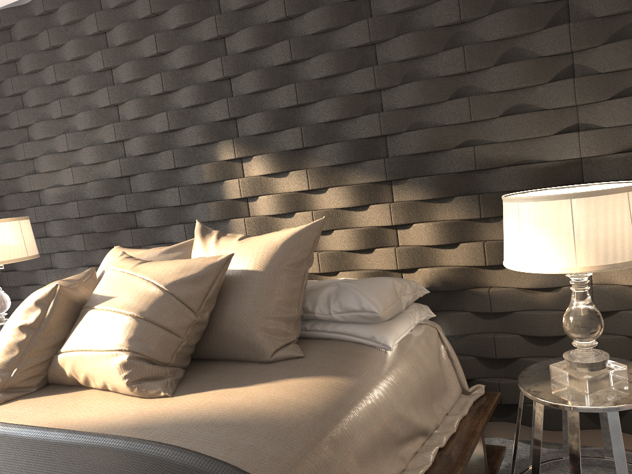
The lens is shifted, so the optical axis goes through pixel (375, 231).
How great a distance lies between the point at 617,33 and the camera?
1.97 m

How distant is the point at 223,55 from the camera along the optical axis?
270 cm

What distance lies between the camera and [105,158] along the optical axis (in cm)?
309

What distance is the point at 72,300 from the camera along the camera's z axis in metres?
1.89

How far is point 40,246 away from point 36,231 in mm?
114

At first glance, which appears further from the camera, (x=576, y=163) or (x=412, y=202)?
(x=412, y=202)

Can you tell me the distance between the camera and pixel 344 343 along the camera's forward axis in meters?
2.03

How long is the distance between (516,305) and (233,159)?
5.10 ft

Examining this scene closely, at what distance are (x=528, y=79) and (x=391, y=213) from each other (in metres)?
0.79

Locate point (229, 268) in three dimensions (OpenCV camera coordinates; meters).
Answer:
(-0.54, 0.13, 1.99)

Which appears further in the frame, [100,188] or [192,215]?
[100,188]

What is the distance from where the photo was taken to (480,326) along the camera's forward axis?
7.65 feet

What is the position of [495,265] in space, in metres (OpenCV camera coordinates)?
(0.49, 0.14, 2.24)

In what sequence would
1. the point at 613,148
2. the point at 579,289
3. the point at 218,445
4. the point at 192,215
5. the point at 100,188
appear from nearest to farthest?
the point at 218,445, the point at 579,289, the point at 613,148, the point at 192,215, the point at 100,188

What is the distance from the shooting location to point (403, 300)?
7.40 ft

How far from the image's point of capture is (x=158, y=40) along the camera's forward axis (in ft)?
9.20

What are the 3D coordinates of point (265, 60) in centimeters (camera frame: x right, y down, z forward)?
(-53, -82, 260)

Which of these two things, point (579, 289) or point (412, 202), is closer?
point (579, 289)

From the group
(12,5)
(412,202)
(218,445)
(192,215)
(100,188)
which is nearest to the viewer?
(218,445)

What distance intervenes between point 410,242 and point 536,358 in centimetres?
72

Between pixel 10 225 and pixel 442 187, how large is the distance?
2.22 metres

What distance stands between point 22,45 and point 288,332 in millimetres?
2685

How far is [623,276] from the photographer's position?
2056 millimetres
